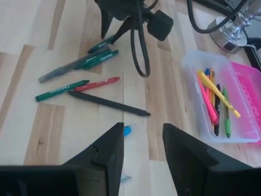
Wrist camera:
**Question:** Left/right offset of the black pencil at (108, 102) with respect to the end effector?
**Answer:** Left by 0.044 meters.

**Question:** If you want to line up with the red crayon at (98, 83), is it a left or a right move?
**Answer:** Left.

